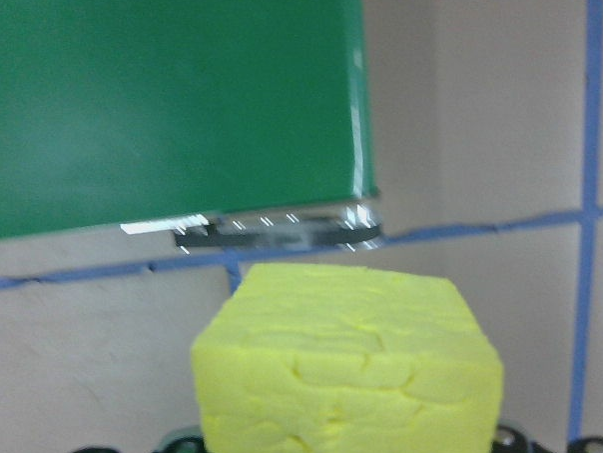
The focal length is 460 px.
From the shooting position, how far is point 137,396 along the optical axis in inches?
16.02

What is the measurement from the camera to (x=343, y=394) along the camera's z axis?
8.7 cm

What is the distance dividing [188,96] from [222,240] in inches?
4.13

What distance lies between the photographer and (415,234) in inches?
12.82

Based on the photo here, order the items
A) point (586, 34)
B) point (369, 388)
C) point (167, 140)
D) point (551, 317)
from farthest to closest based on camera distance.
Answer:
point (551, 317) > point (586, 34) > point (167, 140) > point (369, 388)

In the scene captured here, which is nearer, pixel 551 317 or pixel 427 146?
pixel 427 146

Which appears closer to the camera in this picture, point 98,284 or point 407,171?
point 407,171

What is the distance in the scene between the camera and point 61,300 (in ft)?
1.231

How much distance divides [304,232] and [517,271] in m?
0.161

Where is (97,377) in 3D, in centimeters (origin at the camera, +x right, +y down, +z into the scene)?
(-17.6, 13.0, 40.1)

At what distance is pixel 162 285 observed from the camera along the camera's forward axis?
14.25 inches

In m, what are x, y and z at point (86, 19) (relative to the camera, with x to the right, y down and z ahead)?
(-0.103, -0.099, 0.221)

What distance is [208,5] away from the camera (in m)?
0.216

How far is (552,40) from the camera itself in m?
0.277

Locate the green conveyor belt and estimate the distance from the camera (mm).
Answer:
(173, 95), 230 mm

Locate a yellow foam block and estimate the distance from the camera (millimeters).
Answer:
(348, 372), 87 millimeters

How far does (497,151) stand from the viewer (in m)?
0.303

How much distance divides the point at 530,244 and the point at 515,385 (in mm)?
124

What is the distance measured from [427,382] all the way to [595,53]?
0.912 ft
